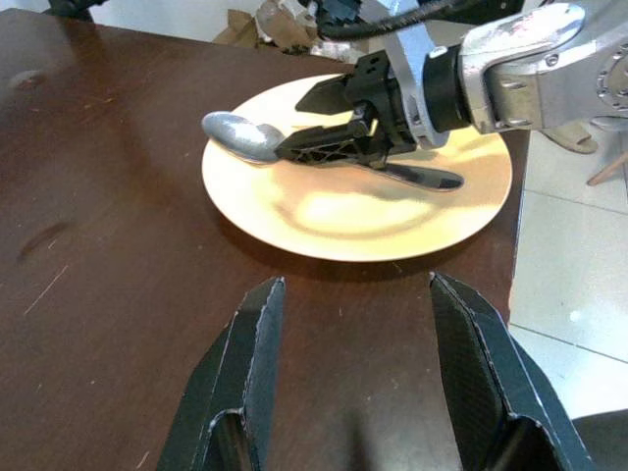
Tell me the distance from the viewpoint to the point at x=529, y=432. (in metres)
0.064 metres

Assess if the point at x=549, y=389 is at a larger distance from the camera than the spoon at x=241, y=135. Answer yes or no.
no

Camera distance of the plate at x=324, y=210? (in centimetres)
27.9 centimetres

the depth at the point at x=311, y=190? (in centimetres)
29.3 centimetres

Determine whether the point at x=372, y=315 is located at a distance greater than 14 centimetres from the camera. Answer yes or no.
yes

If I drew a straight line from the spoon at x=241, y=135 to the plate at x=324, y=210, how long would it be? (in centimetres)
8.8 centimetres

